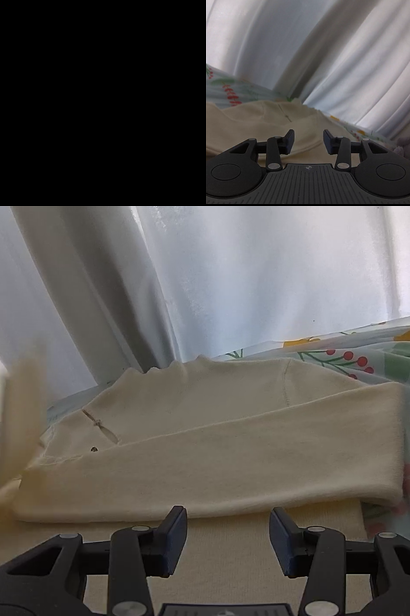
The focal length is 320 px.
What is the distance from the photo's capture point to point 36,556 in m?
0.074

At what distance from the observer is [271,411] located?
30.1cm

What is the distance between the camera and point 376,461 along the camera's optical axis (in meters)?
0.212

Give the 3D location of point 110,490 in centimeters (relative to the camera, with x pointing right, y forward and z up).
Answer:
(-8.5, 28.0, -7.1)

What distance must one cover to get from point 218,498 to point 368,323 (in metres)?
0.357

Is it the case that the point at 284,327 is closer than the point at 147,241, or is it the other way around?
the point at 147,241

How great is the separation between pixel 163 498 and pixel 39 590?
205 millimetres

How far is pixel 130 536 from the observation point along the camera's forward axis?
8.7 centimetres

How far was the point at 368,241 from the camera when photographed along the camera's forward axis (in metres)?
0.350

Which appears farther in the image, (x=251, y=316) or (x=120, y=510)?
(x=251, y=316)

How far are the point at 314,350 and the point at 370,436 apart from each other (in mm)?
162

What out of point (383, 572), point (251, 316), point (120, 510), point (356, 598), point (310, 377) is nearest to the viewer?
point (383, 572)

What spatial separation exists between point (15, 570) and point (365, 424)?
25.0cm

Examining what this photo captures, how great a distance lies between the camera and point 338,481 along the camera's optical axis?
211 millimetres

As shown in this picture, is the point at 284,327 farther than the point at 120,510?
Yes

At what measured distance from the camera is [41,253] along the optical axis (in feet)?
1.200

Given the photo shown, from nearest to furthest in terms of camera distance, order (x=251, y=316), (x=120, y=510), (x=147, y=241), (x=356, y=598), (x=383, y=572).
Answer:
(x=383, y=572)
(x=356, y=598)
(x=120, y=510)
(x=147, y=241)
(x=251, y=316)

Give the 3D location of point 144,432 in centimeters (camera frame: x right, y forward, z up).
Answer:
(-6.6, 35.3, -2.3)

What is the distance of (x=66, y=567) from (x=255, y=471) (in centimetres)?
19.8

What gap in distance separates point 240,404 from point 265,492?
11.9cm

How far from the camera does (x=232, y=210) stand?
0.358m

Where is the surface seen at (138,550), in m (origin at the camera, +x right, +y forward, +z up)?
(-0.018, 0.079, -0.036)

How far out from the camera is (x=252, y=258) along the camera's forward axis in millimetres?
398
